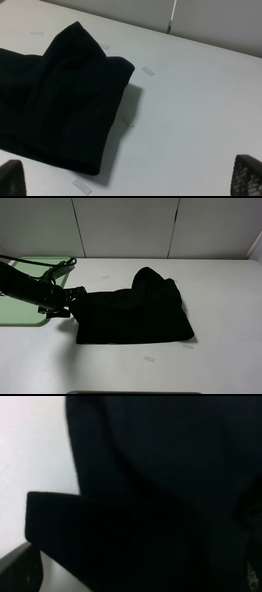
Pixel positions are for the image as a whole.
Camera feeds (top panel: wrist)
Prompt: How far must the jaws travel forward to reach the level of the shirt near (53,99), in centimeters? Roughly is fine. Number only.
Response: 30

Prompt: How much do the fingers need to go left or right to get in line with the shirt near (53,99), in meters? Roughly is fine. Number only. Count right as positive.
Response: -0.10

